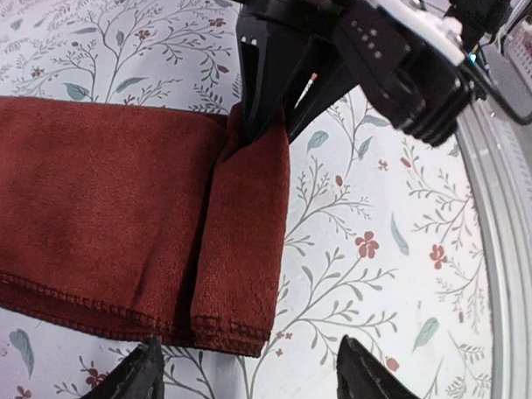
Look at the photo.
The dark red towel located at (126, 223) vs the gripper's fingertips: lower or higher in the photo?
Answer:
Higher
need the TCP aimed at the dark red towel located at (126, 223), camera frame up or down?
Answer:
Up
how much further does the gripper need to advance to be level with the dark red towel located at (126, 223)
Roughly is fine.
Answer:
3 inches
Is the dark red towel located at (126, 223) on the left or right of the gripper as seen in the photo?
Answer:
Left
